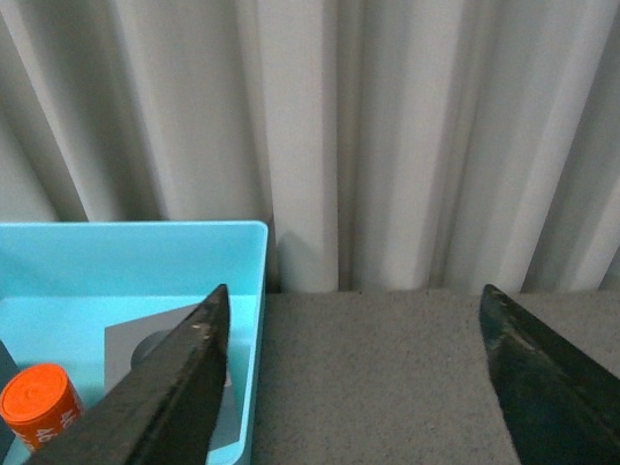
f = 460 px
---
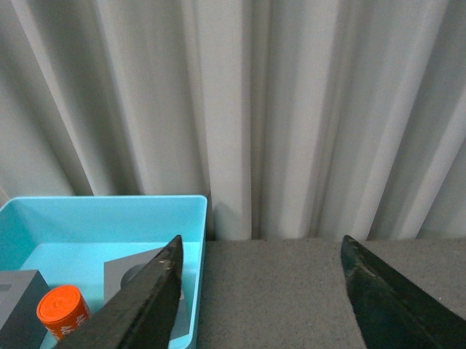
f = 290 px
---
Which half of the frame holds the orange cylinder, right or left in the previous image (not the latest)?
left
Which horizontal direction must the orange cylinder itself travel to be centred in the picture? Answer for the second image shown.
right
